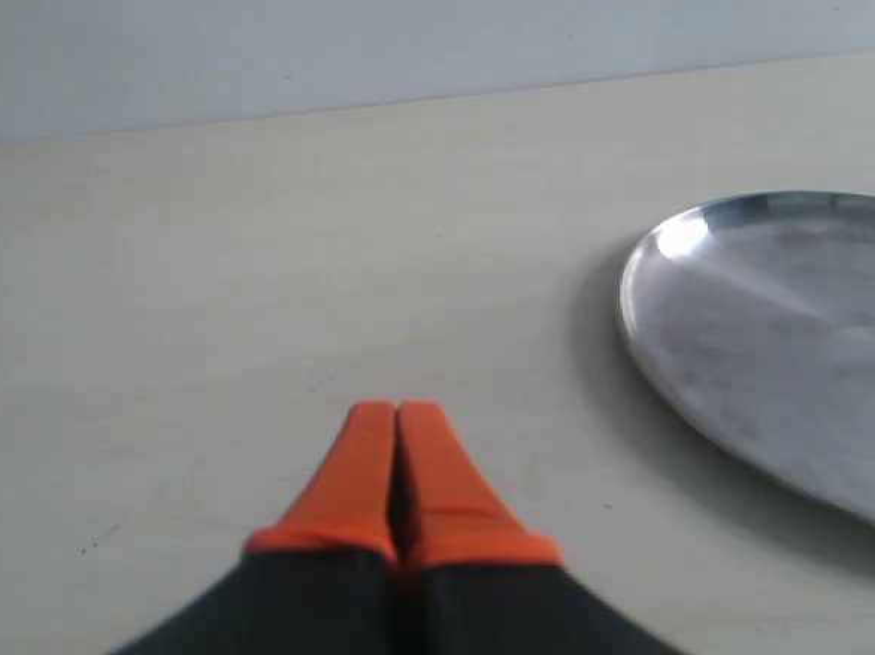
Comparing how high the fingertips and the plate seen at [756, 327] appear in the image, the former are lower.
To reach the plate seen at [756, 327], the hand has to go right.
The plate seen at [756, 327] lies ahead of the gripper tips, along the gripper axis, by 25.1 centimeters.
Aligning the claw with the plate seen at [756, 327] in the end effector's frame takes 18.8 centimeters to the right and 9.6 centimeters down.
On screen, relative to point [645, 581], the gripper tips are higher.
